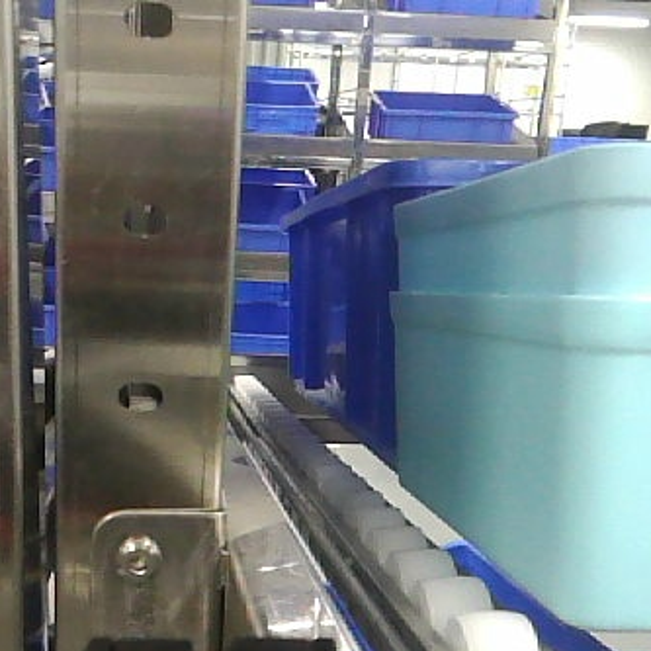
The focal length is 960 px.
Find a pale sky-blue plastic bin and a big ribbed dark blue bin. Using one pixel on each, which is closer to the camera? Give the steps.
Pale sky-blue plastic bin: pixel (634, 454), depth ≈ 27.5 cm
Big ribbed dark blue bin: pixel (352, 274), depth ≈ 58.1 cm
Compare the depths: 27.5 < 58.1
Closer: pale sky-blue plastic bin
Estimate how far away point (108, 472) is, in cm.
25.1
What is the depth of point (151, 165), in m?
0.25
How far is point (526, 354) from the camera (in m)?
0.31
